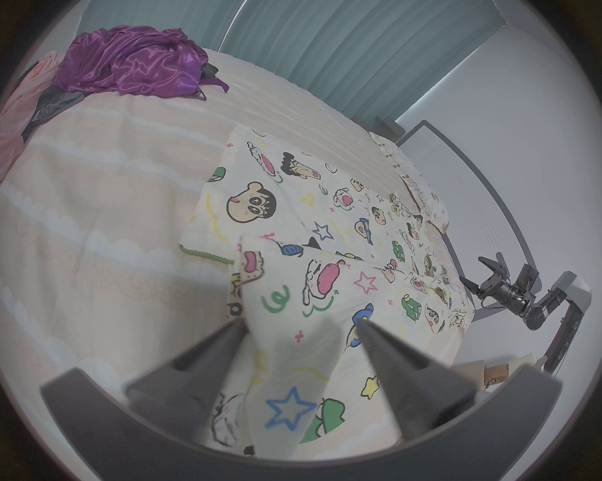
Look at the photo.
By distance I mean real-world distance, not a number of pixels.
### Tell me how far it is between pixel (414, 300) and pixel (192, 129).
About 37.4 cm apart.

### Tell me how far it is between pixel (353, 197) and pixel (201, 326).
About 27.3 cm apart.

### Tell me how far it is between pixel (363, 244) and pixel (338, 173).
About 13.6 cm apart.

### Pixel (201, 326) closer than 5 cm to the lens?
no

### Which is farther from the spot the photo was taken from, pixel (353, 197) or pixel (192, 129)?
It would be pixel (353, 197).

